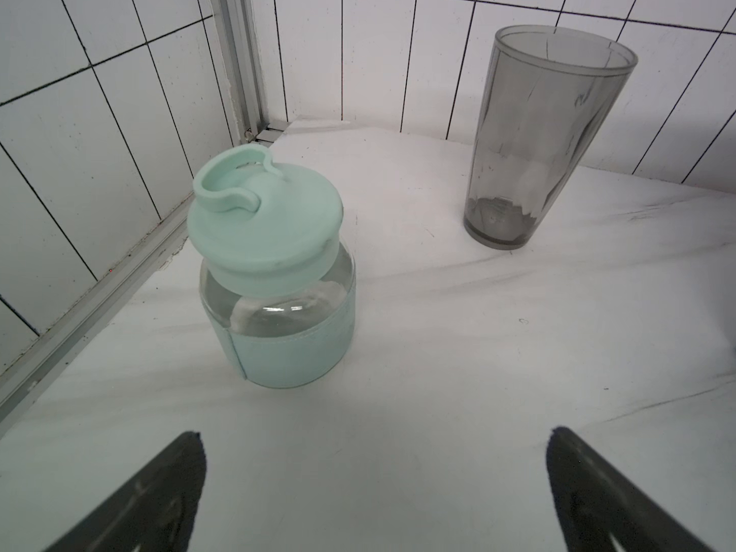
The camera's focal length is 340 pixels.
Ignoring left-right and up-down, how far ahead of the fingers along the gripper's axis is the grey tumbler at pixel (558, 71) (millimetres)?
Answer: 140 millimeters
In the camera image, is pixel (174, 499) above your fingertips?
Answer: no
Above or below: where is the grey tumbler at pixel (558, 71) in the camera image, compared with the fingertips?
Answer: above
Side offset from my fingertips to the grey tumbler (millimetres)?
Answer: right by 102 millimeters
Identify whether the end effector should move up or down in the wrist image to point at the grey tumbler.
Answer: up
